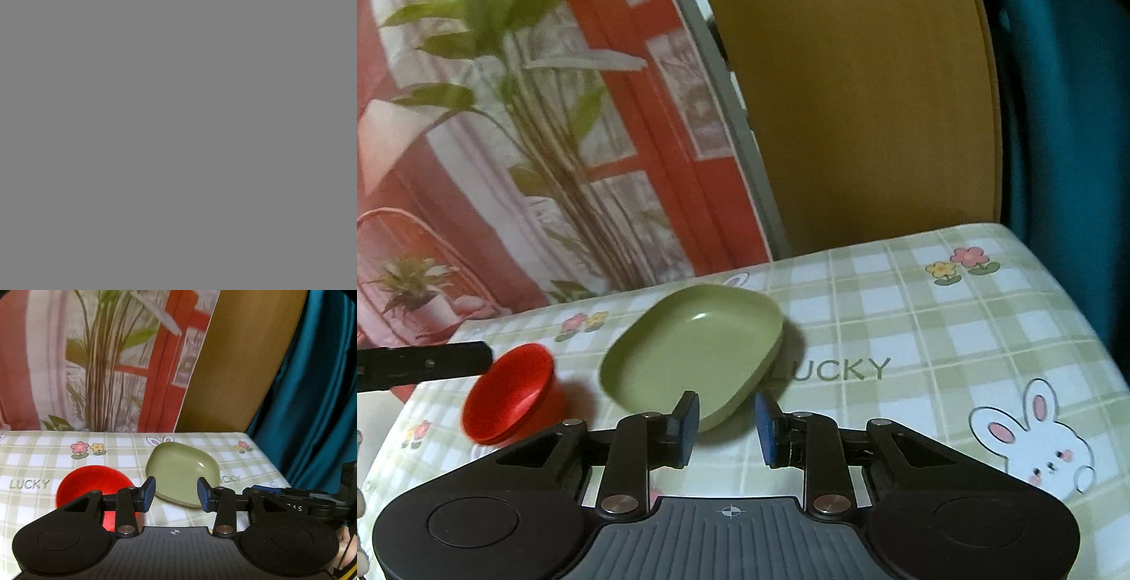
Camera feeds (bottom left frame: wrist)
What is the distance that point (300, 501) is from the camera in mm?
145

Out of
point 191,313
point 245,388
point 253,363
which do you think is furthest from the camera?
point 245,388

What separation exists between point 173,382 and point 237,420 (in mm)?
287

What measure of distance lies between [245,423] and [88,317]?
1.894 feet

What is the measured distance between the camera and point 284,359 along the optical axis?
0.43 meters

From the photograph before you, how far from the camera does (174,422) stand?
1.530 ft

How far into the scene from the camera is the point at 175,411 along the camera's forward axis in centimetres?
44.4

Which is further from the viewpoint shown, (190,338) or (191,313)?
(190,338)

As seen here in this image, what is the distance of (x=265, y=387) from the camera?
48.1 centimetres

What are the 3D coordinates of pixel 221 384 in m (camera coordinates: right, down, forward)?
(0.130, -0.160, 0.451)

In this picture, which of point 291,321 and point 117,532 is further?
point 291,321

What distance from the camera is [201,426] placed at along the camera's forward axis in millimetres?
533

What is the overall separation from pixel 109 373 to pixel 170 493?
0.910ft

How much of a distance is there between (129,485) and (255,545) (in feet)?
0.68

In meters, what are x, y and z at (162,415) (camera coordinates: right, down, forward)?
(-0.035, -0.066, 0.439)

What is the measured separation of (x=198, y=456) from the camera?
37.1cm

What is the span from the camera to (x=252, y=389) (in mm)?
482

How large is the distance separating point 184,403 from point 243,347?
0.778ft

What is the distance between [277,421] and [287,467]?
0.580 feet

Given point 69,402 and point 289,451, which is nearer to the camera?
point 69,402

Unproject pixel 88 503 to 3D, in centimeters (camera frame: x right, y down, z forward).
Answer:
(-5.0, 3.6, 8.1)

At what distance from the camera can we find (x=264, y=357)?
1.349 feet

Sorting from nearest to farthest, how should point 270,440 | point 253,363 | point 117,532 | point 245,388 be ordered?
point 117,532 < point 253,363 < point 245,388 < point 270,440
